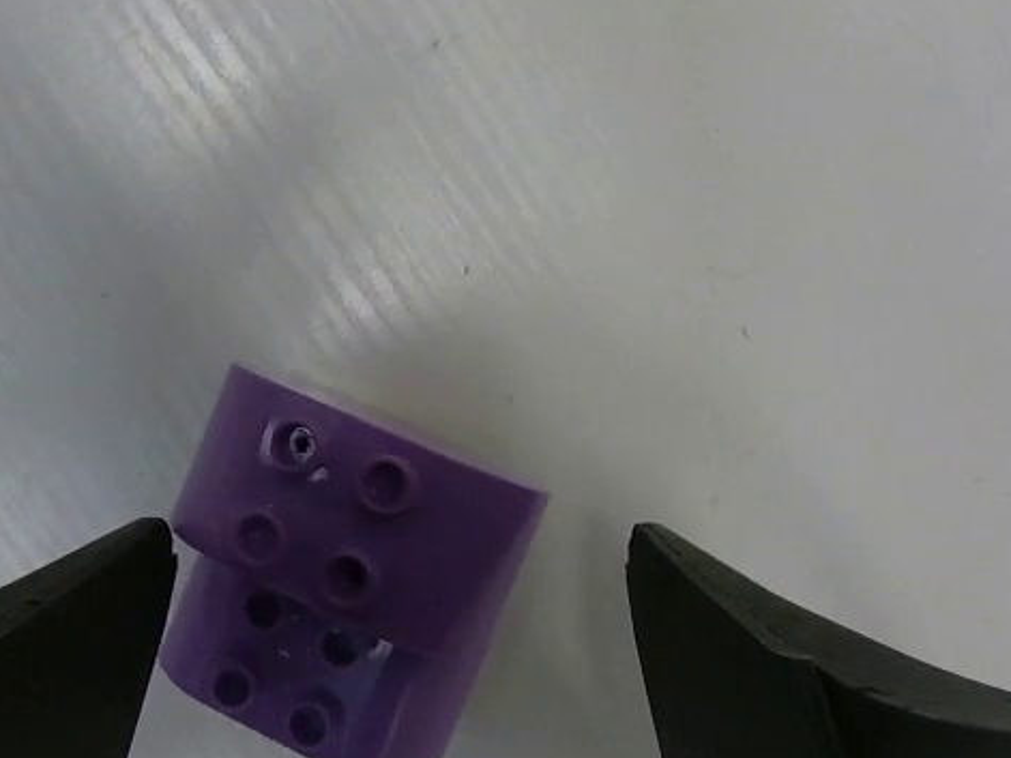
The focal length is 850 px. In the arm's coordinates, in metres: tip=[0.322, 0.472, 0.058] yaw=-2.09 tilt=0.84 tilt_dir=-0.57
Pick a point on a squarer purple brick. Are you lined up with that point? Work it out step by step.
Squarer purple brick: at (359, 550)
Where the gripper would land if lowered vertically: (396, 540)
Error right in the image ≈ -0.006 m
Error up in the image ≈ 0.001 m
Image right, in the arm's axes = (cos(yaw), sin(yaw)) = (cos(-2.09), sin(-2.09)) = (-0.496, -0.868)
Image up, in the arm's axes = (-sin(yaw), cos(yaw)) = (0.868, -0.496)
Move = error right × image right + error up × image up = -0.006 × (-0.496, -0.868) + 0.001 × (0.868, -0.496) = (0.004, 0.005) m
Target = tip + move = (0.322, 0.472) + (0.004, 0.005) = (0.326, 0.477) m
Length of the move = √(0.004² + 0.005²) = 0.006 m
Lined up (within 0.02 m)? 0.006 < 0.02, so yes
